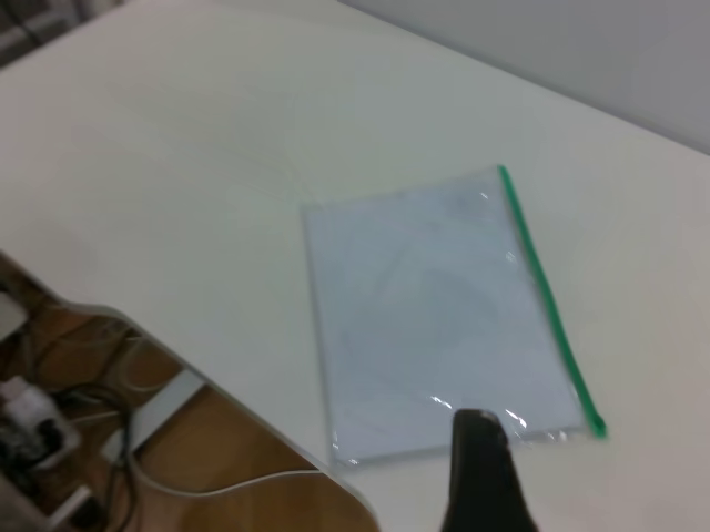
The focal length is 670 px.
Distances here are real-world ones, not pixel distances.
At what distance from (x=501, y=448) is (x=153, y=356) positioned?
1.482m

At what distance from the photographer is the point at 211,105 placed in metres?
0.862

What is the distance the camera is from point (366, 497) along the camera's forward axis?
544 millimetres

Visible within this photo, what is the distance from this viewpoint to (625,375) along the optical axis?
1.978ft

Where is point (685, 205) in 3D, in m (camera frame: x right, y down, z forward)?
(0.357, -0.071, 0.724)

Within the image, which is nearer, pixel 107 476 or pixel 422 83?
pixel 422 83

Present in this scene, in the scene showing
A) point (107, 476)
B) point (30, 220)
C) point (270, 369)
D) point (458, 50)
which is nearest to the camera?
point (270, 369)

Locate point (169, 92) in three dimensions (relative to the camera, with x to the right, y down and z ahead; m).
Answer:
(-0.234, -0.234, 0.883)

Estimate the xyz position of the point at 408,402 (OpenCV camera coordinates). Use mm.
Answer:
(52, 115, 591)

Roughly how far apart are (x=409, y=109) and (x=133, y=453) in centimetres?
93.7

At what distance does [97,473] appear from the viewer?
4.444 feet

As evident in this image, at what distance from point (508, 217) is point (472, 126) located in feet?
0.502

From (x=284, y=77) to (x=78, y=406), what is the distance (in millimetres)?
912

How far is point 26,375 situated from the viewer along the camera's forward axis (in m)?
1.494

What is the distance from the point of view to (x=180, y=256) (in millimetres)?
709

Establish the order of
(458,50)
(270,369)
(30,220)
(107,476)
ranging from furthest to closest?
(107,476) > (458,50) > (30,220) > (270,369)

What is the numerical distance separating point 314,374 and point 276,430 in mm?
63

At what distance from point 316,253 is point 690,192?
409 millimetres

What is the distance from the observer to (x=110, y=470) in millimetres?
1359

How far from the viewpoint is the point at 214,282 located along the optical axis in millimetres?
686

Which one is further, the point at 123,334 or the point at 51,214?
the point at 123,334

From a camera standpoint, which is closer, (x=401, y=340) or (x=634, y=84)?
(x=401, y=340)

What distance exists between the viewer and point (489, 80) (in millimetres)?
870
